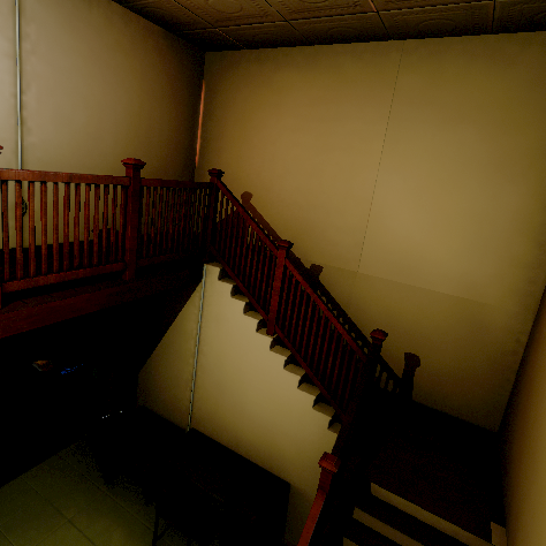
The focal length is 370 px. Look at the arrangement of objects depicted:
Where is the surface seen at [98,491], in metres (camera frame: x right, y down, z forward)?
(-2.21, 2.74, 4.59)

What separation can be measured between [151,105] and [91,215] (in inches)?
68.2

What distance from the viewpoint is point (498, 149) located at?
4.09 meters

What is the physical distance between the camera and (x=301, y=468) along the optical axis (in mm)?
4133

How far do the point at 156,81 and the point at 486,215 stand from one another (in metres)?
4.44

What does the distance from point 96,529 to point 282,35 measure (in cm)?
624

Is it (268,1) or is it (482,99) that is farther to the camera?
(482,99)

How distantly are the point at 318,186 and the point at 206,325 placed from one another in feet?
7.84

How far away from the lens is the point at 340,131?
15.7 ft

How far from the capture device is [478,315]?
4459 millimetres

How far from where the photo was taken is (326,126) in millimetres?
4865

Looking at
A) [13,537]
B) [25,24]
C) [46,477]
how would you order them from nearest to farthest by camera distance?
1. [25,24]
2. [13,537]
3. [46,477]

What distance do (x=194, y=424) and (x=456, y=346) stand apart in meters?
3.41

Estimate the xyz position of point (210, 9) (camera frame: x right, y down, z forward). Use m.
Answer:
(-0.71, -2.95, 3.97)

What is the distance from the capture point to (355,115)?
468 cm

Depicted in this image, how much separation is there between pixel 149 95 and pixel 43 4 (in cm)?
153

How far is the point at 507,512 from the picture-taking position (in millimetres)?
3364

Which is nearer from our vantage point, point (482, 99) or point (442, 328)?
point (482, 99)

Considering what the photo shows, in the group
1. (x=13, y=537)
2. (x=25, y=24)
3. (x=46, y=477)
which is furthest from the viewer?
(x=46, y=477)

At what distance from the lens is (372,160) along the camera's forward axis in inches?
184

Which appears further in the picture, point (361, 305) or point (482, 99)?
point (361, 305)

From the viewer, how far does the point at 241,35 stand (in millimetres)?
4642

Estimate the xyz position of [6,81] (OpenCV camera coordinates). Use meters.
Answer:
(-2.54, -1.83, 3.26)
